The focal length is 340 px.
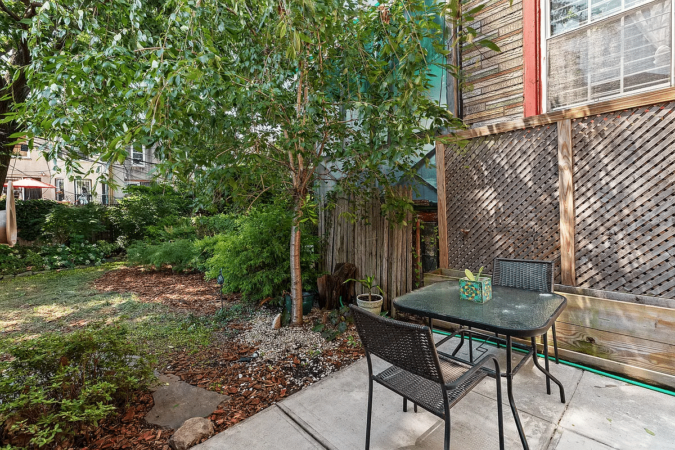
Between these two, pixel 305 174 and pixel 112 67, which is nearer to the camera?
pixel 112 67

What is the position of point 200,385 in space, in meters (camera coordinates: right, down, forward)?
(-1.09, 1.28, 2.68)

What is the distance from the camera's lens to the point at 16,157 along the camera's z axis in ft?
11.1

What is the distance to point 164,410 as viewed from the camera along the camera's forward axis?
234 cm

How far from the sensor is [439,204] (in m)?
4.08

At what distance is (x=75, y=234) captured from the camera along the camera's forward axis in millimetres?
8734

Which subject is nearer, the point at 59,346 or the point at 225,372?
the point at 59,346

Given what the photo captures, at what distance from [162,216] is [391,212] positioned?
9060mm

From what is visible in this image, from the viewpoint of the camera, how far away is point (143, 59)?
2.31 metres

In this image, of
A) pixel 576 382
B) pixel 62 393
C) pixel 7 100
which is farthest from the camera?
pixel 7 100

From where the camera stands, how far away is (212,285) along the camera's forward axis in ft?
20.7

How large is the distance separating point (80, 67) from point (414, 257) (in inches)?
133

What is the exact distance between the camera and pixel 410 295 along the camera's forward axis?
2504 millimetres

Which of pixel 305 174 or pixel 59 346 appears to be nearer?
pixel 59 346

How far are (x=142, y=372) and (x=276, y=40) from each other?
293cm

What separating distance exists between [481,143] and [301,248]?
101 inches

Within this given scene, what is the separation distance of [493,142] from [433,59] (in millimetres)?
1471

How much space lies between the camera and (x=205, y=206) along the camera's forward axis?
3.48 m

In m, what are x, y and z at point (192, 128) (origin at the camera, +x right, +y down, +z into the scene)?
(-1.10, -0.73, 2.54)

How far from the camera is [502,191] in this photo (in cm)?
354

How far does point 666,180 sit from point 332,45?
304 cm

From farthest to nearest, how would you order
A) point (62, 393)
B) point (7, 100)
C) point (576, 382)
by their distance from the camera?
1. point (7, 100)
2. point (576, 382)
3. point (62, 393)

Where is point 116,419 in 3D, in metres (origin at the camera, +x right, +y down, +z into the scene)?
(-1.44, 1.27, 2.19)
